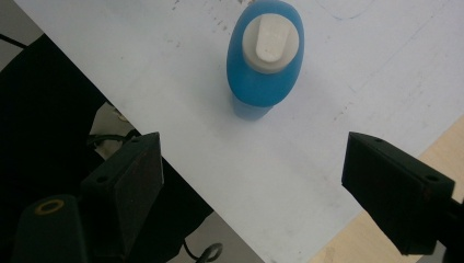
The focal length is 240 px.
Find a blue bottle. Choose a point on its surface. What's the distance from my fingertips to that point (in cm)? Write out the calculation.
Where the fingertips would meet: at (250, 145), depth ≈ 11.2 cm
Blue bottle: at (266, 46), depth ≈ 12.7 cm
Forward = object depth − fingertip depth = 12.7 − 11.2 = 1.5 cm
Right of the fingertips ≈ 1.0 cm
Down from the fingertips ≈ -5.2 cm
Total distance = √(forward² + right² + down²) = √(1.5² + 1.0² + (-5.2)²) = 5.5 cm
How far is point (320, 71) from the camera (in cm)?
32.6
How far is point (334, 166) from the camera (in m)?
0.327
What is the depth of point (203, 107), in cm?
32.8
